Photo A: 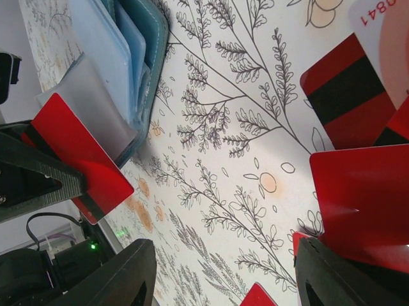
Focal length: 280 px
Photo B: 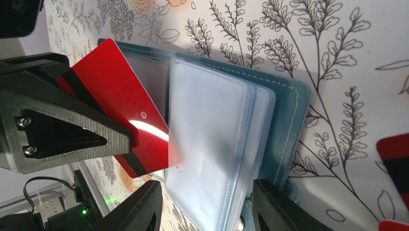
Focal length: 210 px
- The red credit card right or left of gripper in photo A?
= left
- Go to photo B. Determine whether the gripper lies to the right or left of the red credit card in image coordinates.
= right
